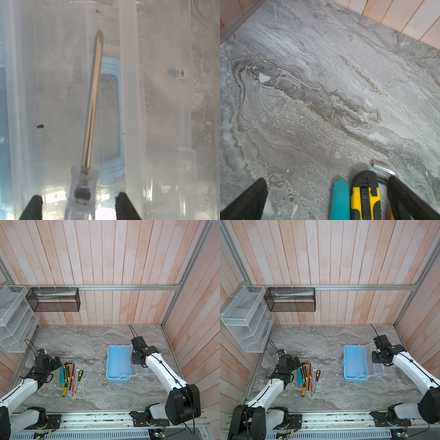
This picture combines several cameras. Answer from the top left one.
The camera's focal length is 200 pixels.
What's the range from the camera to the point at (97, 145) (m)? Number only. 0.230
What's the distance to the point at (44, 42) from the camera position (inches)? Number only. 7.9
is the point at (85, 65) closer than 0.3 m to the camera Yes.
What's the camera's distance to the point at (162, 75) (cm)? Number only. 24.4
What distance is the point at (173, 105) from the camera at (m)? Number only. 0.252
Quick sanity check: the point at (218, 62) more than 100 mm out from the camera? Yes.
